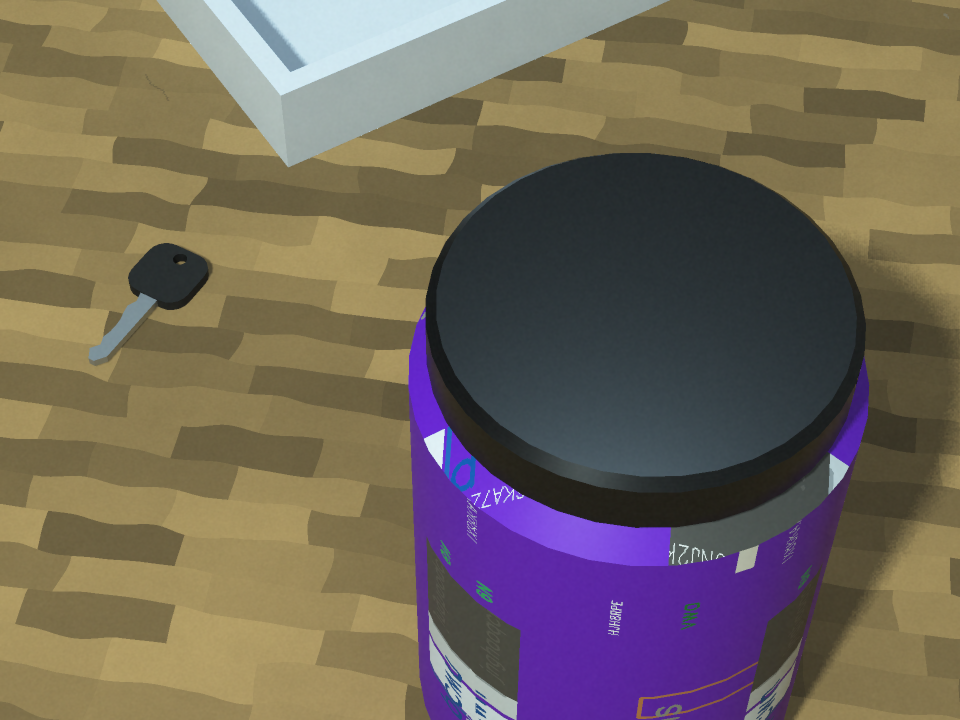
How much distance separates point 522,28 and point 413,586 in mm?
190

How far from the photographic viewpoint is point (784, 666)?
0.404 meters

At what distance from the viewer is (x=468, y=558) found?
367 millimetres

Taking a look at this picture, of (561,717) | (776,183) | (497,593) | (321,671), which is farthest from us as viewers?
(776,183)

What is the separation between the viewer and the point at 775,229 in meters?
0.366

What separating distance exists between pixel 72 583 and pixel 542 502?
179 mm

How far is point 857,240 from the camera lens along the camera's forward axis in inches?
21.67

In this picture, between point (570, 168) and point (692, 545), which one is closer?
point (692, 545)

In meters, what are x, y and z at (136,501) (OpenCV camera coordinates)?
(-0.088, 0.036, 0.493)

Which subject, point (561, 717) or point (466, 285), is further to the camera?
point (561, 717)

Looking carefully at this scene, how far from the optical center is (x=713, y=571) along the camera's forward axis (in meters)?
0.347

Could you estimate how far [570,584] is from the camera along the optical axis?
352mm

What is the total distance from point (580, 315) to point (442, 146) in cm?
22.9

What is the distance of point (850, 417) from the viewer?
1.179 feet

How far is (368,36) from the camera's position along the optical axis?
597 mm

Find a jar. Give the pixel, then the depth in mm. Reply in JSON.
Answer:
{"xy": [629, 444], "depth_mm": 334}

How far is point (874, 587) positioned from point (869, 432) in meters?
0.048

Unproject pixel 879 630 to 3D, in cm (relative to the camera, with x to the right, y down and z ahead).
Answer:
(9.8, 6.6, 47.1)
